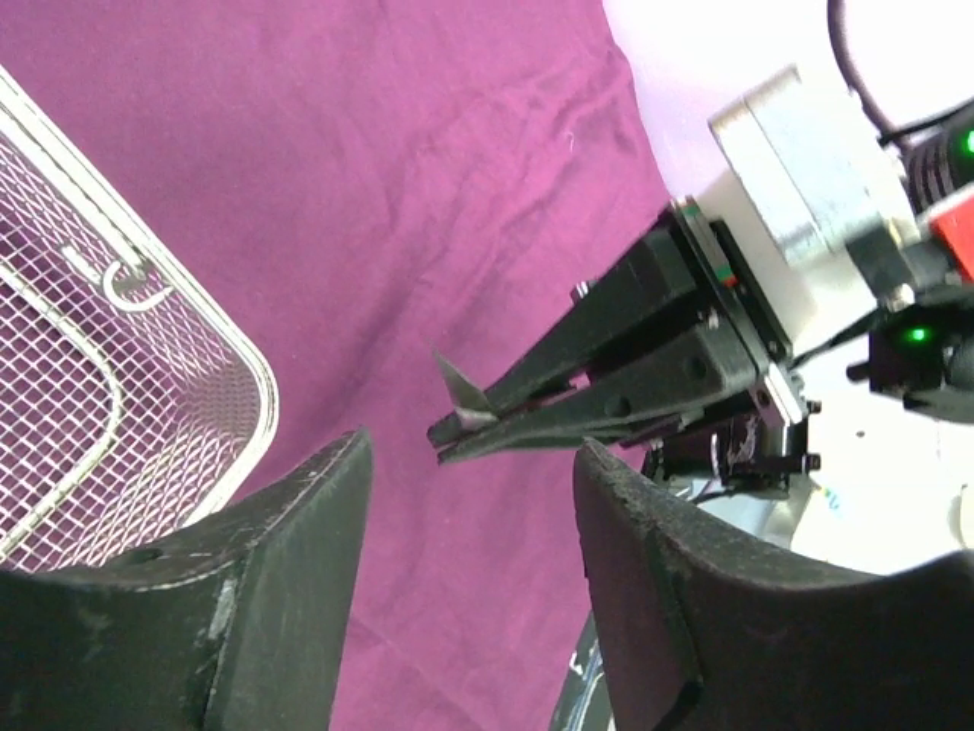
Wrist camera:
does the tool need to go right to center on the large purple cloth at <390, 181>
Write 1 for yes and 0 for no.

0

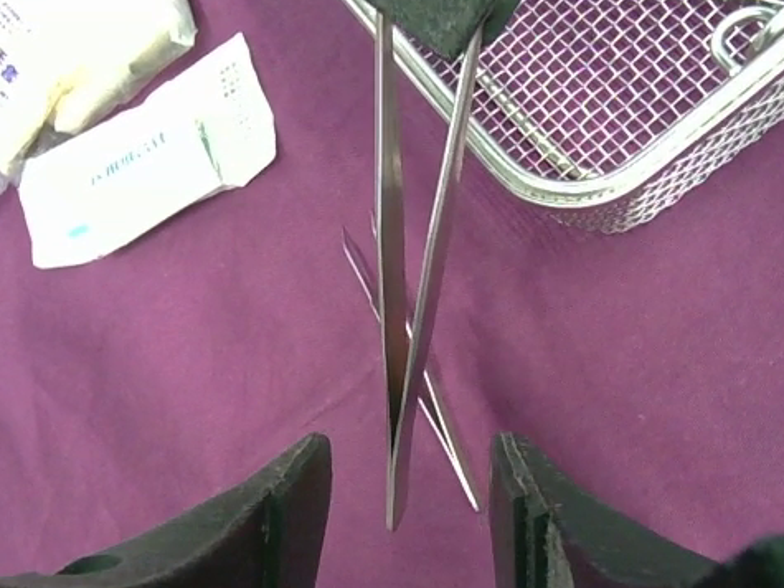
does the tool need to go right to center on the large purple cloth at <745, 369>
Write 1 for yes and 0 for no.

1

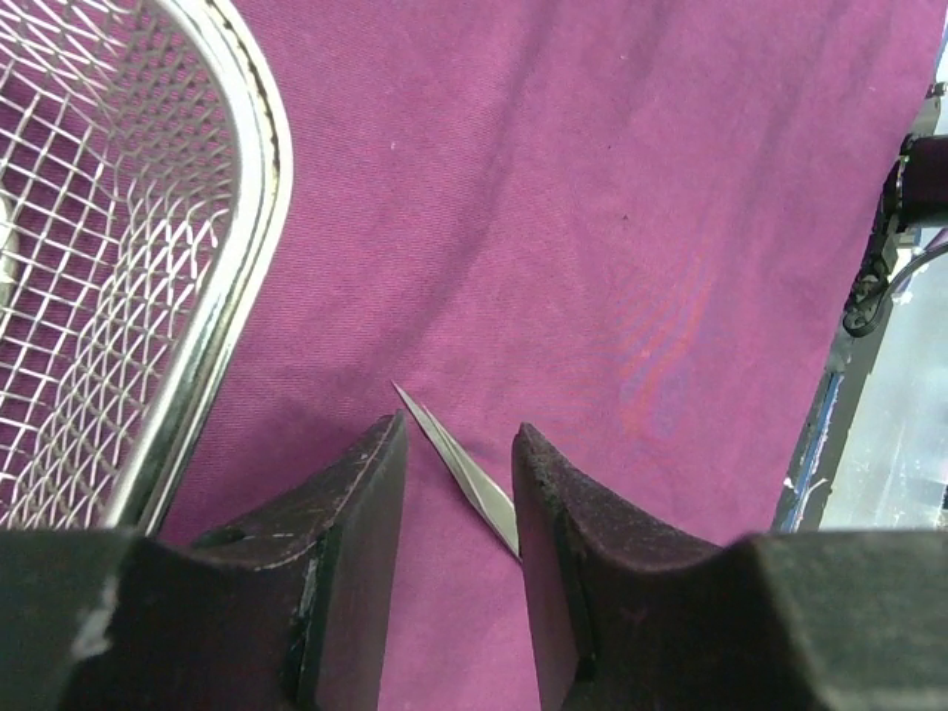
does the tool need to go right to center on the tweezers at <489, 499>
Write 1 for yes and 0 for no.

1

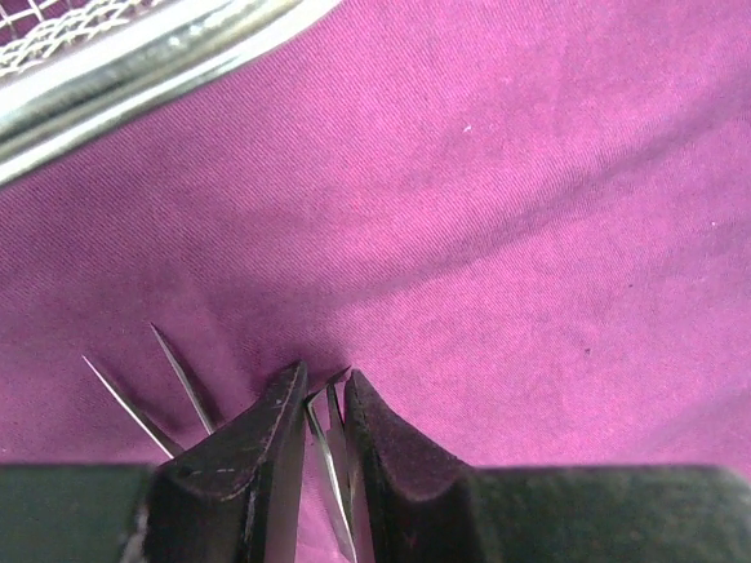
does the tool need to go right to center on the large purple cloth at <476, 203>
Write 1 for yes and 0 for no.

1

